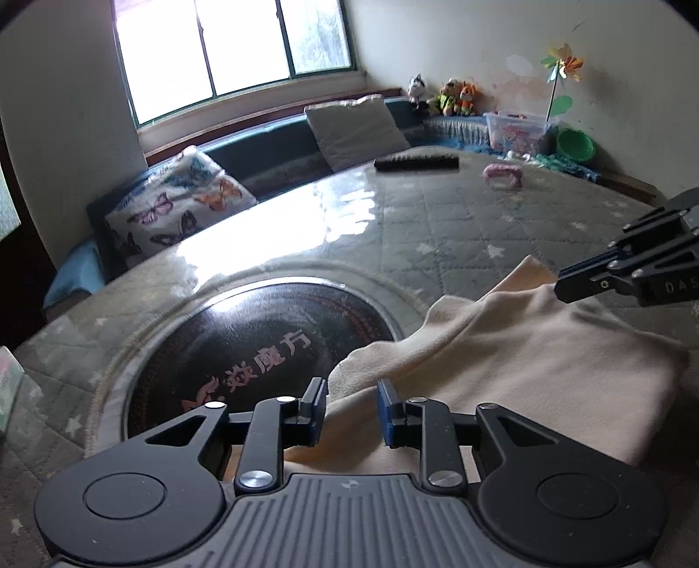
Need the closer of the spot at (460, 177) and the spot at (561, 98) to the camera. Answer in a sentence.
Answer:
Of the spot at (460, 177) and the spot at (561, 98), the one in front from the camera's view is the spot at (460, 177).
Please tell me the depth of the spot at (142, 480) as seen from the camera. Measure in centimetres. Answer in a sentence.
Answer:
The distance from the camera to the spot at (142, 480) comes out to 4.9 centimetres.
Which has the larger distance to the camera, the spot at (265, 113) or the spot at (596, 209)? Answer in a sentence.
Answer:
In terms of distance to the camera, between the spot at (265, 113) and the spot at (596, 209) the larger belongs to the spot at (265, 113).
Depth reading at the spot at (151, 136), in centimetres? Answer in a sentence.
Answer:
The z-distance from the camera to the spot at (151, 136) is 173.8 centimetres.
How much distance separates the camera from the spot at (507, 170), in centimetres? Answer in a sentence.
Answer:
The depth of the spot at (507, 170) is 44.9 centimetres.
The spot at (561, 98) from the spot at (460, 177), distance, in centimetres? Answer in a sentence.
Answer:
The 3D distance between the spot at (561, 98) and the spot at (460, 177) comes to 150.5 centimetres.
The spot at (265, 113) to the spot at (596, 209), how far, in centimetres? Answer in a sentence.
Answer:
A string stretched from the spot at (265, 113) to the spot at (596, 209) would measure 219.5 centimetres.
